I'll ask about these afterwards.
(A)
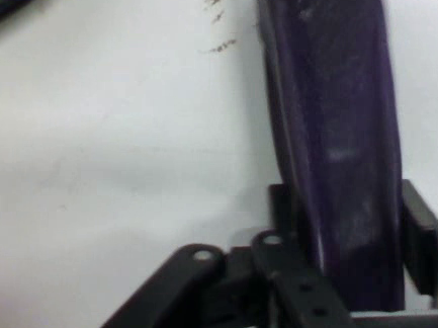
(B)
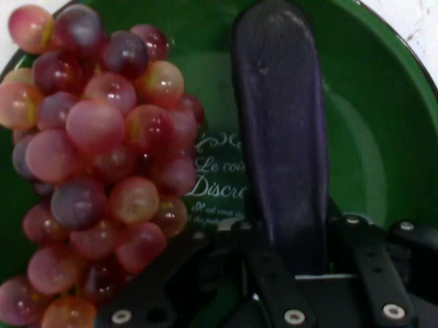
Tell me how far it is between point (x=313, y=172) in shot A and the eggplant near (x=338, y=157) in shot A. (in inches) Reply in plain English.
Between point (x=313, y=172) in shot A and the eggplant near (x=338, y=157) in shot A, the distance is 0.3 inches.
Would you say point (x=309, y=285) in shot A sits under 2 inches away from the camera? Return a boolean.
False
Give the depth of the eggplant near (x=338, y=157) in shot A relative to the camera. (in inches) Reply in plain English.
The distance between the camera and the eggplant near (x=338, y=157) in shot A comes out to 6.7 inches.
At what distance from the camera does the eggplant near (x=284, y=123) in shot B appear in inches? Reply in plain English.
The eggplant near (x=284, y=123) in shot B sits 6.7 inches from the camera.
